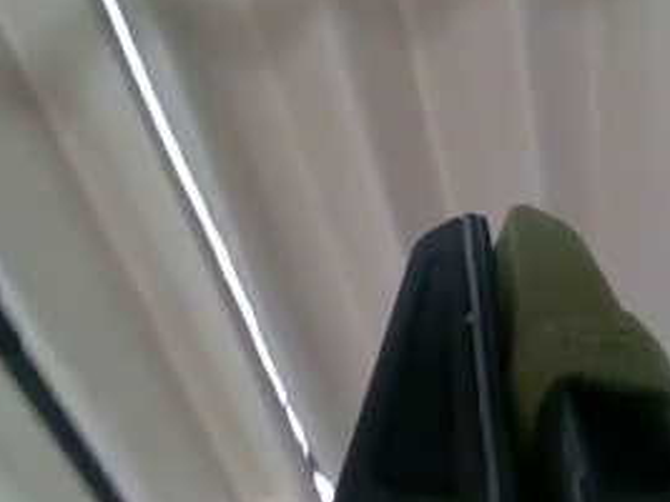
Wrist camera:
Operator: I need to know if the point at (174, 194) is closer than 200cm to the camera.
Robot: Yep
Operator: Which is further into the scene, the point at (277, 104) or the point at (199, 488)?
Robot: The point at (199, 488)
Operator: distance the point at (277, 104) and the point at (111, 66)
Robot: 16.7cm
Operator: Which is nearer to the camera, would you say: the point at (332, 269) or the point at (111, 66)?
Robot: The point at (111, 66)
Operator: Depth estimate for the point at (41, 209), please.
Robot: 92.4cm
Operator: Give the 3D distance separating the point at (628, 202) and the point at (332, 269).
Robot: 37.0cm
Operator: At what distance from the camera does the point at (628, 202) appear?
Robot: 96.5cm
